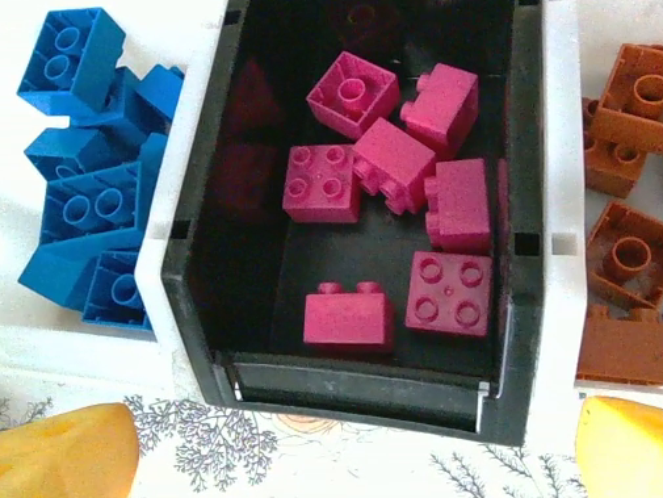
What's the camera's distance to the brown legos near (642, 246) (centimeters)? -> It's 18.4 centimeters away.
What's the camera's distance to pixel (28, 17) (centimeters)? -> It's 24.6 centimeters away.
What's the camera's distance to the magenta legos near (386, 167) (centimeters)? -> It's 21.2 centimeters away.
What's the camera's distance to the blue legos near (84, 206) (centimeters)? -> It's 22.9 centimeters away.
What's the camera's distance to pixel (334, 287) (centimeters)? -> It's 20.6 centimeters away.
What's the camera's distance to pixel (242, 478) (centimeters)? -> It's 22.4 centimeters away.
